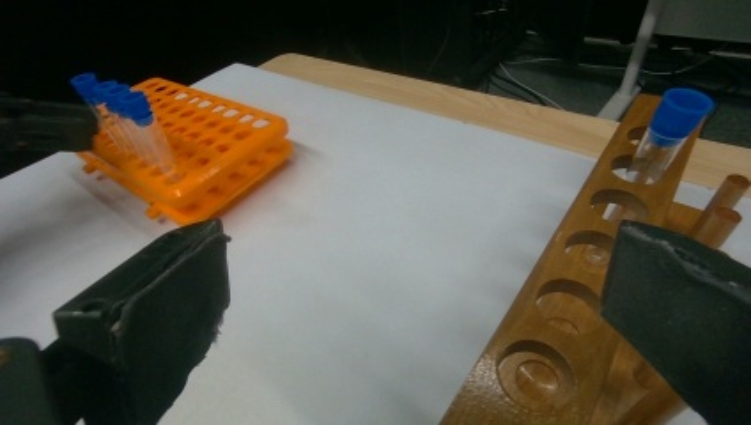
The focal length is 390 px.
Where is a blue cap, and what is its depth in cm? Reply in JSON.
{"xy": [686, 105], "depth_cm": 14.7}
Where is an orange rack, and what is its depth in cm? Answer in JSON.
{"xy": [231, 146], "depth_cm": 32.3}
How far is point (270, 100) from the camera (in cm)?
48.5
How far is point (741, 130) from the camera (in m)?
1.259
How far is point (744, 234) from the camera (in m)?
0.247
